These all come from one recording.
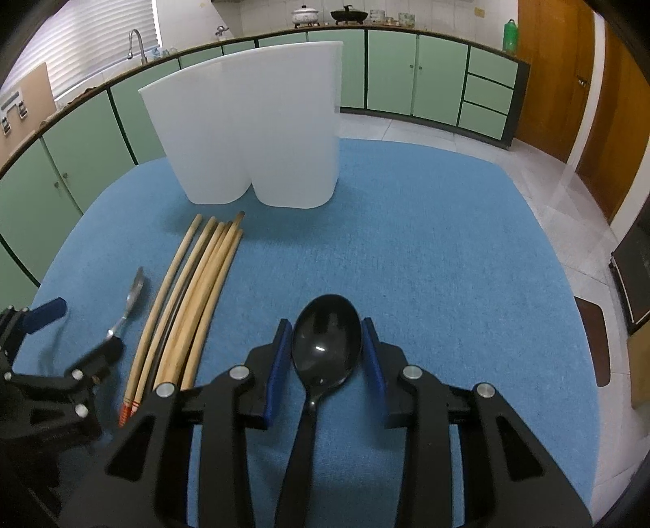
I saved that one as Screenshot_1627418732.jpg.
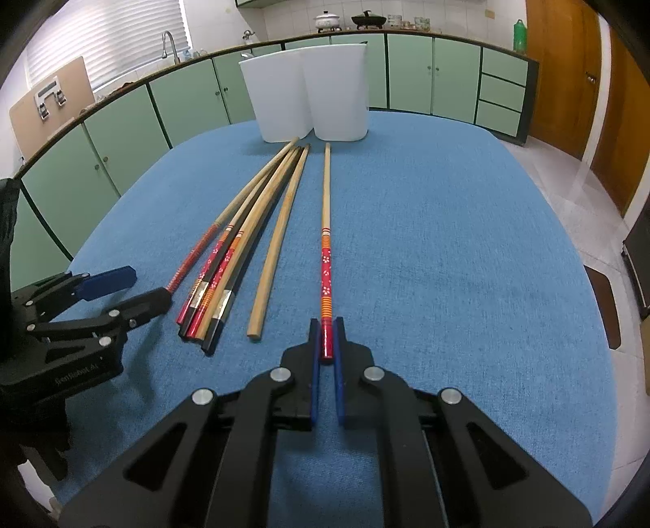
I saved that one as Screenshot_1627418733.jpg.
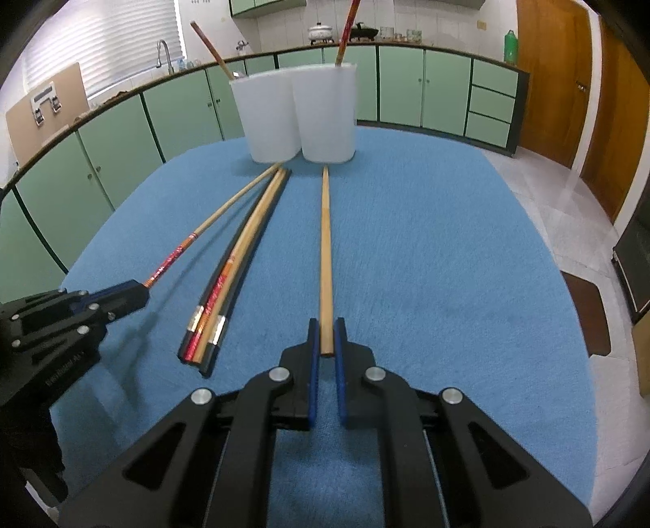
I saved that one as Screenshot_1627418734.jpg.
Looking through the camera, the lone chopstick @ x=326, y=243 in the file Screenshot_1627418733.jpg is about 0.164 meters away.
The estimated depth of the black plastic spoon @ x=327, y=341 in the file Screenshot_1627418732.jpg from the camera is 0.103 meters.
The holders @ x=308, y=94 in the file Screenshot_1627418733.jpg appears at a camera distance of 0.238 meters.
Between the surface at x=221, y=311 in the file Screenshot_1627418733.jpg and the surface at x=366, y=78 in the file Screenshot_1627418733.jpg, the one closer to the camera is the surface at x=221, y=311 in the file Screenshot_1627418733.jpg.
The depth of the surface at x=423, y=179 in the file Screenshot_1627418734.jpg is 0.254 meters.
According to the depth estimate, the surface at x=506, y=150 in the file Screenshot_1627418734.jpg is 1.448 meters from the camera.
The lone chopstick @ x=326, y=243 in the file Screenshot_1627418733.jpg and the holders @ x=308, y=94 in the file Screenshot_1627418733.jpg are 0.199 meters apart.
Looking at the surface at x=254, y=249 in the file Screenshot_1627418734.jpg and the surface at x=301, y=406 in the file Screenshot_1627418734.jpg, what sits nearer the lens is the surface at x=301, y=406 in the file Screenshot_1627418734.jpg.
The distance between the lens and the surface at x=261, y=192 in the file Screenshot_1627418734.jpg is 0.253 meters.
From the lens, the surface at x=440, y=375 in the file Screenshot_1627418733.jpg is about 0.105 meters away.
